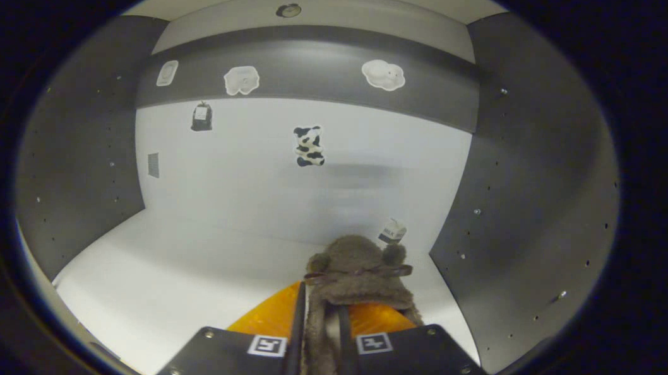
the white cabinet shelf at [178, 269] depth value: 16.6 centimeters
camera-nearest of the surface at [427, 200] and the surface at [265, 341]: The surface at [265, 341]
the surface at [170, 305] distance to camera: 11.5 centimeters
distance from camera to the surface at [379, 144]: 21.2 centimeters
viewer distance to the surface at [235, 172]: 22.2 centimeters
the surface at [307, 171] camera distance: 22.3 centimeters
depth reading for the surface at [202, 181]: 22.5 centimeters
